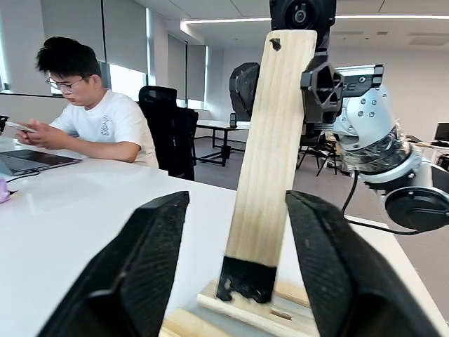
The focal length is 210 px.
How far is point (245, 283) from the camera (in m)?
0.110
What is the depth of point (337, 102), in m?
0.143
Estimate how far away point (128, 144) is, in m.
0.968
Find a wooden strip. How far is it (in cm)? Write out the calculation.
Position in the image: (267, 175)
Opposite edges: (251, 261), (294, 30)
Span in pixels = sqrt((294 - 251)^2 + (261 - 30)^2) = 235 px
True span: about 14.8 cm
Depth = focal length * true span / span in pixels = 210 * 14.8 / 235 = 13.2 cm
